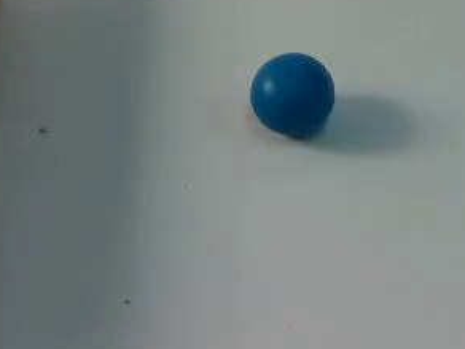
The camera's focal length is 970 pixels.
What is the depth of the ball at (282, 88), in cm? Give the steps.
True size ≈ 4.4 cm
Edges: (255, 75), (331, 113)
Size in pixels = sqrt((331 - 255)^2 + (113 - 75)^2) = 85 px
Distance from the camera = focal length * true size / size in pixels = 970 * 4.4 / 85 = 50.2 cm
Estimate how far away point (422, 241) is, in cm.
47.6
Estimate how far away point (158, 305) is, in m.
0.449
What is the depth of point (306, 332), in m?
0.441
